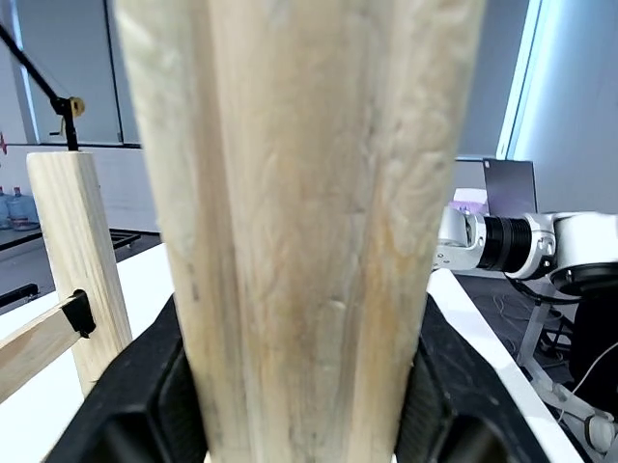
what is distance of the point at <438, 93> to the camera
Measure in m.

Roughly 0.054 m from the viewpoint.

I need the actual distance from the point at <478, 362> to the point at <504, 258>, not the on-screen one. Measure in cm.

I get 29.6 cm.

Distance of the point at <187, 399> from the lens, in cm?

Roughly 6.0 cm.

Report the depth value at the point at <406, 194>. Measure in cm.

It's roughly 5.8 cm from the lens.

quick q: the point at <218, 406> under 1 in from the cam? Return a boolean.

False

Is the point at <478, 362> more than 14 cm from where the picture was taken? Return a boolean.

False

